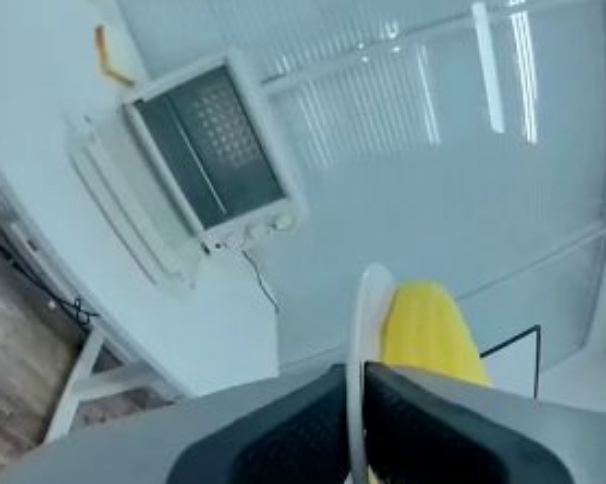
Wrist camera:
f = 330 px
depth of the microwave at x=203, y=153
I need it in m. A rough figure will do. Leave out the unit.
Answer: 0.72
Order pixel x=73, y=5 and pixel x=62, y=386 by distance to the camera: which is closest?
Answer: pixel x=73, y=5
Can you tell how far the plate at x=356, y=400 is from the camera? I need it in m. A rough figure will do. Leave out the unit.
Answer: 0.10
